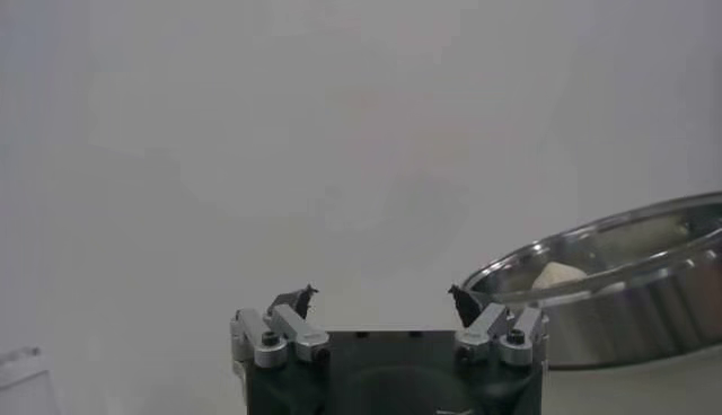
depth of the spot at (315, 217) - 26.6 in
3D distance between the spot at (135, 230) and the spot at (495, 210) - 26.3 in
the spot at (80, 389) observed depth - 24.6 in
